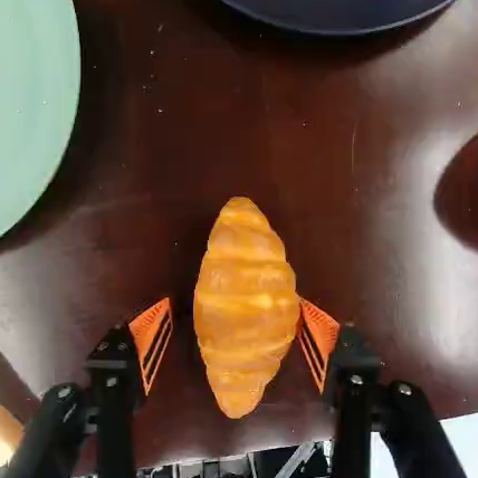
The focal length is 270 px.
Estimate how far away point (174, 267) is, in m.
0.19
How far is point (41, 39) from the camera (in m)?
0.15
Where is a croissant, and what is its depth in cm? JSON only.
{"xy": [246, 306], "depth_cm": 14.8}
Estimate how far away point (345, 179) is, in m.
0.18
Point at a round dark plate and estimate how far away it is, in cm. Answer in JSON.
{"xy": [330, 10], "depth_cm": 15.7}
